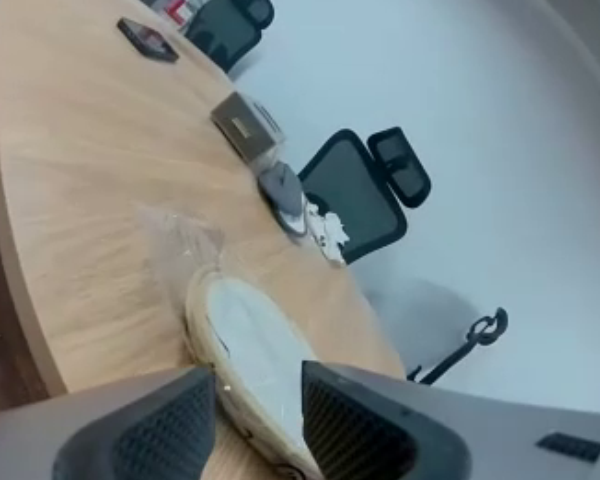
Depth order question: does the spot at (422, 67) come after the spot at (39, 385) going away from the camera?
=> yes
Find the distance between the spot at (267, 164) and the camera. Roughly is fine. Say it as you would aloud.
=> twenty-one inches
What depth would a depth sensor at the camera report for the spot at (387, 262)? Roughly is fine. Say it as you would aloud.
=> sixty-three inches
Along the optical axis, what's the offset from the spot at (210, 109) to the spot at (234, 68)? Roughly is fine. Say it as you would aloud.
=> forty-eight inches
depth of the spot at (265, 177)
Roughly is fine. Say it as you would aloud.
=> nineteen inches
